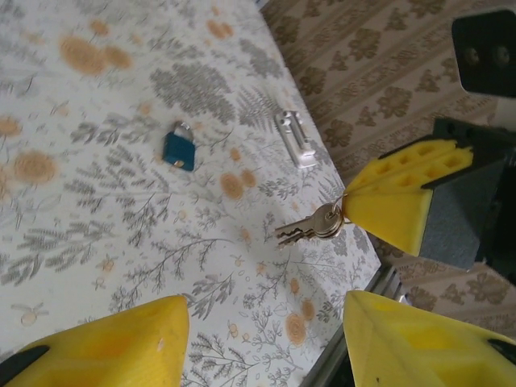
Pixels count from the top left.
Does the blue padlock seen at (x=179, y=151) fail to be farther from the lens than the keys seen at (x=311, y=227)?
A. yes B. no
B.

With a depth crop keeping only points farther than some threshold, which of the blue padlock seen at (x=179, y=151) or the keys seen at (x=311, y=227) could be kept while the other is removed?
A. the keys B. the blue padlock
B.

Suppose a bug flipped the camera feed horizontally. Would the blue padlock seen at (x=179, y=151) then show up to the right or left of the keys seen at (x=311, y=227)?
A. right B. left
A.

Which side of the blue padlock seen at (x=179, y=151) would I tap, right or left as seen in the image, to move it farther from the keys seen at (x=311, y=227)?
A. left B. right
B.

